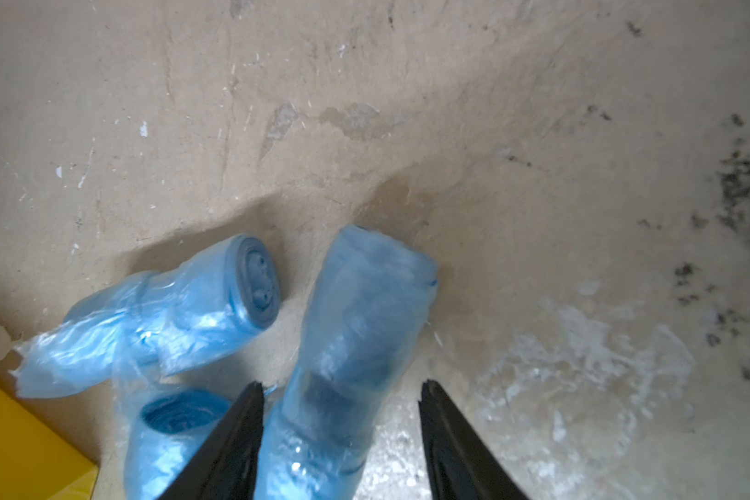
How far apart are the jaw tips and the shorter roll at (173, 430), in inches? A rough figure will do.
Distance is 3 inches.

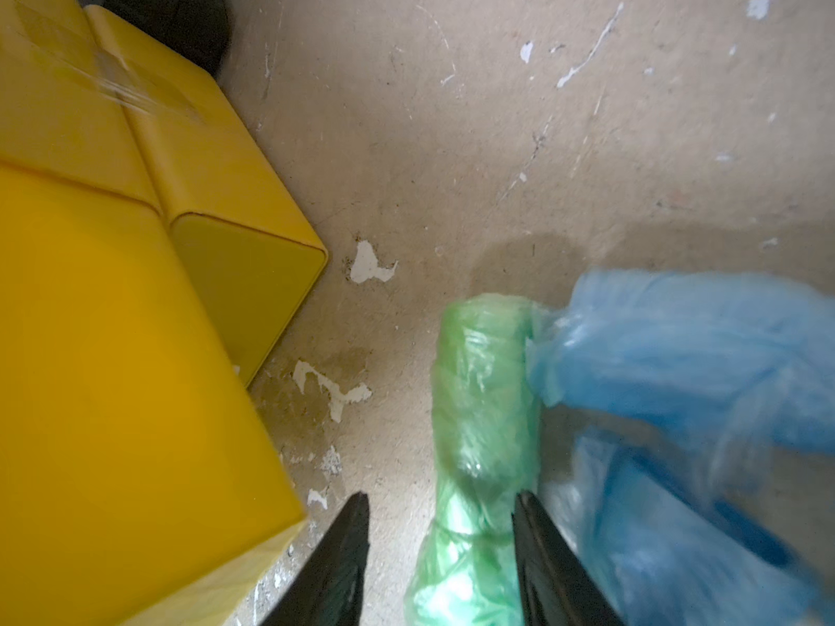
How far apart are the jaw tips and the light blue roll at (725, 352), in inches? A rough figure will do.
Distance is 3 inches.

